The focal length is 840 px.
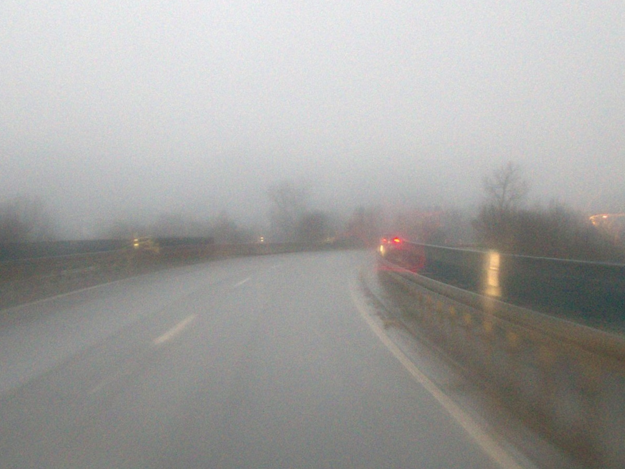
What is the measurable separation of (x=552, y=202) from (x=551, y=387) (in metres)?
3.05

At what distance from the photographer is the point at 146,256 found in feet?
99.7

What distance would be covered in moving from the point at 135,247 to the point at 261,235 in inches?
1026

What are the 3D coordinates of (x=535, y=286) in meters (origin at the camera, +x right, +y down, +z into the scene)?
(3.41, 0.75, 13.10)

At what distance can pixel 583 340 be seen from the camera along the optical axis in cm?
757

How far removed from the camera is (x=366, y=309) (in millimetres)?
17413

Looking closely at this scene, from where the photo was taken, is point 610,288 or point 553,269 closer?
point 610,288

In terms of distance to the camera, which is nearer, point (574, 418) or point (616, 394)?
point (574, 418)

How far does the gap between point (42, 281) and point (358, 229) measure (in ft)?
39.3

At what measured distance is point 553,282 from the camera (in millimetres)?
12169

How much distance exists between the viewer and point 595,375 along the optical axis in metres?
8.06

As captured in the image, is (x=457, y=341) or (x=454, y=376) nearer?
(x=454, y=376)

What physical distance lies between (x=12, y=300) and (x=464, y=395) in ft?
36.8

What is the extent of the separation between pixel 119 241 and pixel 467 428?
85.8ft

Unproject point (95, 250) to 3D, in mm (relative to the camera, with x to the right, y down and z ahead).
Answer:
(-7548, 520, 28918)

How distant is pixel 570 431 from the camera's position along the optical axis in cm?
650

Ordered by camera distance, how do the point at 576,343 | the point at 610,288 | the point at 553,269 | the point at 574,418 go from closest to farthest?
the point at 574,418 < the point at 576,343 < the point at 610,288 < the point at 553,269

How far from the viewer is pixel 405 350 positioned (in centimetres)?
1137

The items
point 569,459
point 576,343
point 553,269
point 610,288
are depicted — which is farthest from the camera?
point 553,269

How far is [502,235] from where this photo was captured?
34.8 feet

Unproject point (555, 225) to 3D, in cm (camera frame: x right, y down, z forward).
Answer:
(298, -11, 1052)

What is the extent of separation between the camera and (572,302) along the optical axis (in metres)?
11.5

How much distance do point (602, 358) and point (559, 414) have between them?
1.82ft
